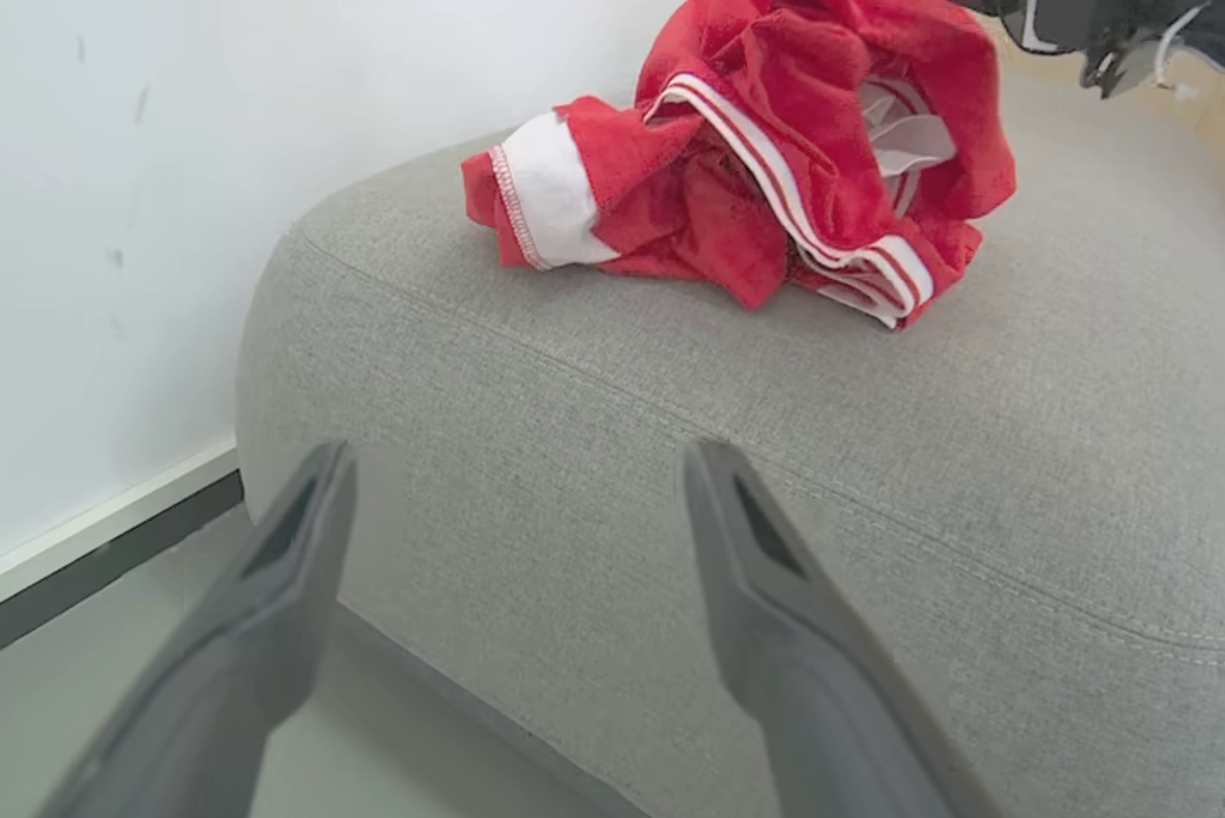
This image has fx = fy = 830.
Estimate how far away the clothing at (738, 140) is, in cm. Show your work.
Physical size ≈ 16.2 cm
Opposite edges: (661, 36), (865, 311)
Size in the image = sqrt((865 - 661)^2 + (311 - 36)^2) = 342 px
Depth = focal length * physical size / size in the image = 830 * 16.2 / 342 = 39.3 cm
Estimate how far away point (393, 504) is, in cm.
44.8
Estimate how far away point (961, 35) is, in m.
0.357
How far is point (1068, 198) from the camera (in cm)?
56.3
